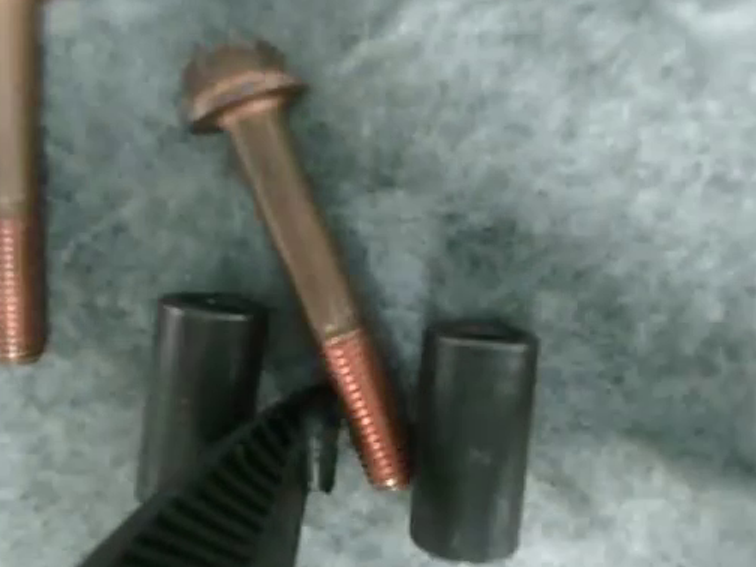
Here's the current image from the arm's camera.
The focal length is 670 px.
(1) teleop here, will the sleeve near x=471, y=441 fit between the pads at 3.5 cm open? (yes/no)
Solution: yes
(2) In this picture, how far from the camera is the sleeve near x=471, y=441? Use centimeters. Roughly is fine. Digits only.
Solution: 10
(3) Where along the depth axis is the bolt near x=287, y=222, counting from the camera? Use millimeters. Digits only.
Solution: 108
